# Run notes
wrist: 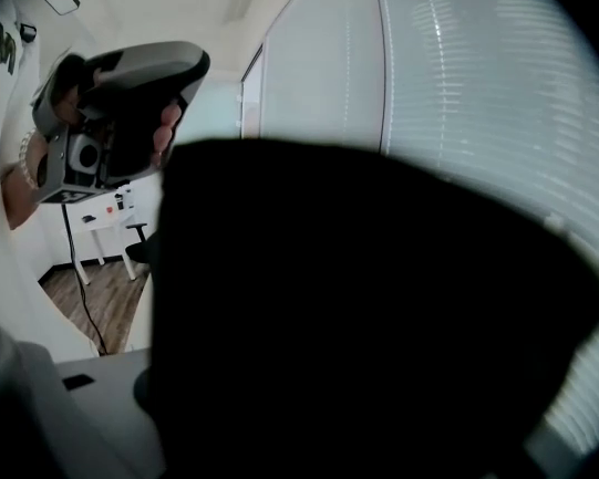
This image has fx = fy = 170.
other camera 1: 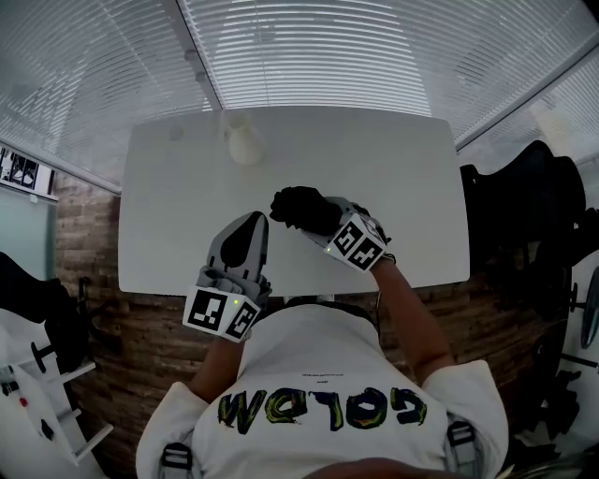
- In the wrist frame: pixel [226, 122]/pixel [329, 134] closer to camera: Pixel [329, 134]
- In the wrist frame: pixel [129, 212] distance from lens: 4.4 feet
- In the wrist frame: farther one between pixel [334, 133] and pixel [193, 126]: Pixel [193, 126]
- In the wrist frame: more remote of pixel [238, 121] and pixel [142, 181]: Pixel [238, 121]
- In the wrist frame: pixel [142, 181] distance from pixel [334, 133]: 6.7 feet
